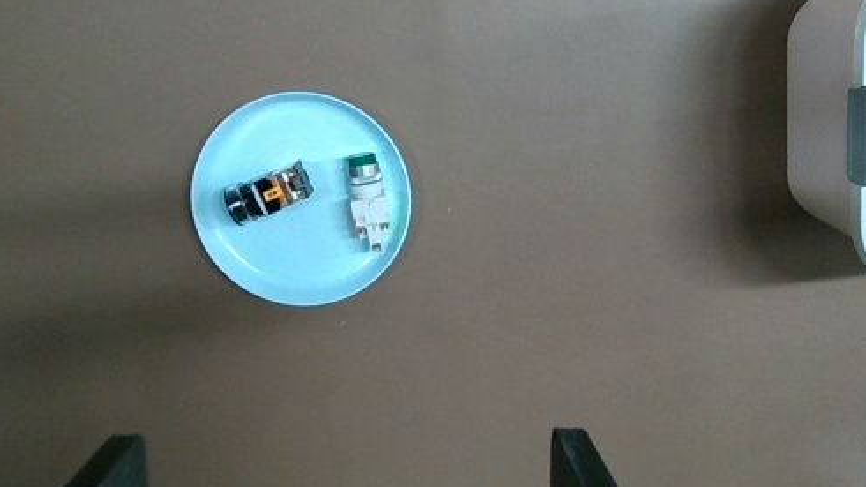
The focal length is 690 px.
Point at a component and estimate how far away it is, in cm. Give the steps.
Pixel: (263, 196)
Opposite edges: (226, 209), (307, 179)
Span in the image = √((307 − 226)² + (209 − 179)²) = 86 px
Physical span ≈ 7.1 cm
Distance = focal length × physical span / span in the image = 690 × 7.1 / 86 = 57.0 cm
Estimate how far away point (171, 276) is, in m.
0.60
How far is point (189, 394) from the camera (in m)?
0.63
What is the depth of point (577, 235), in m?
0.60
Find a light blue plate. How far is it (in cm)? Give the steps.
Pixel: (298, 258)
Opposite edges: (191, 198), (410, 198)
Span in the image = 410 − 191 = 219 px
Physical span ≈ 18.5 cm
Distance = focal length × physical span / span in the image = 690 × 18.5 / 219 = 58.3 cm
